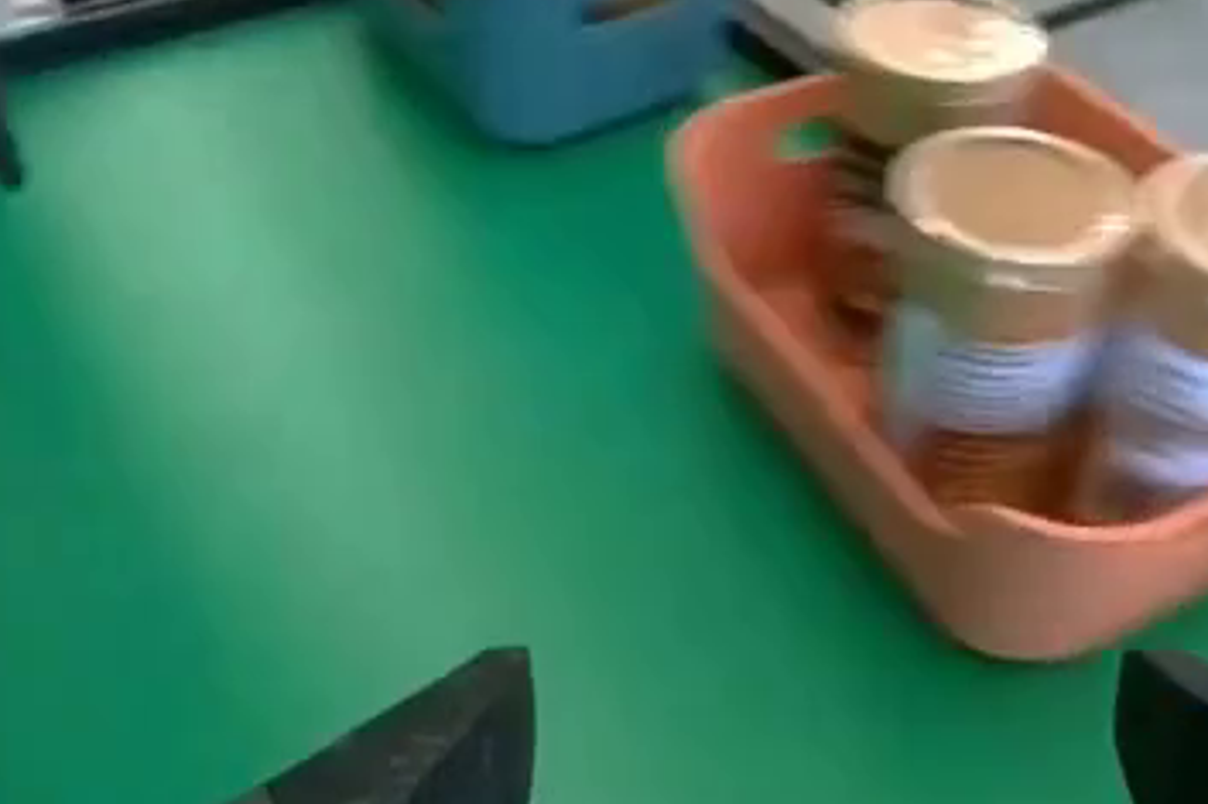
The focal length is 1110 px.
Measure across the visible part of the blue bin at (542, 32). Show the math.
True span ≈ 16.2 cm
Edges: (377, 26), (722, 30)
Apparent span = √((722 - 377)² + (30 - 26)²) = 345 px
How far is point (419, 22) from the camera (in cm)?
47.8
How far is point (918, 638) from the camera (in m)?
0.331
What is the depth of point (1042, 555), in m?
0.268
